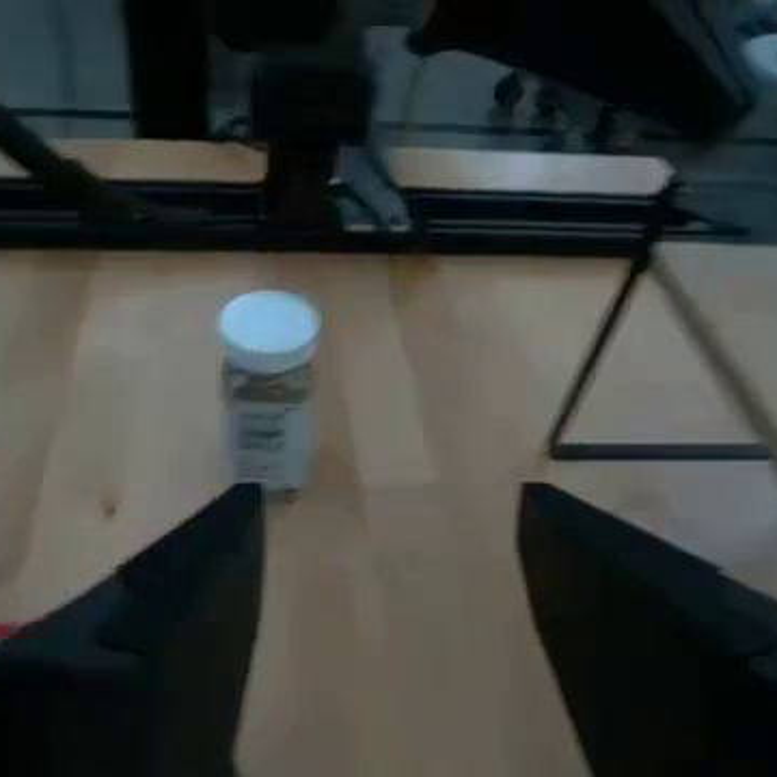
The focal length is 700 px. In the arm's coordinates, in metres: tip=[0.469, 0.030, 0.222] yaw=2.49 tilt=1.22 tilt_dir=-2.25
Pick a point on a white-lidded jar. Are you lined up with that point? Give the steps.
White-lidded jar: pixel (270, 411)
Going straight down, the gripper lands: below the image
Gap right in the image ≈ -0.026 m
Gap up in the image ≈ 0.171 m
Image right, in the arm's axes = (cos(yaw), sin(yaw)) = (cos(2.49), sin(2.49)) = (-0.795, 0.606)
Image up, in the arm's axes = (-sin(yaw), cos(yaw)) = (-0.606, -0.795)
Move = gap right * image right + gap up * image up = -0.026 * (-0.795, 0.606) + 0.171 * (-0.606, -0.795) = (-0.083, -0.152) m
Goal = tip + move = (0.469, 0.030) + (-0.083, -0.152) = (0.386, -0.122) m
Distance to move = sqrt((-0.083)^2 + (-0.152)^2) = 0.173 m
Lined up (within 0.02 m)? 0.173 >= 0.02, so no
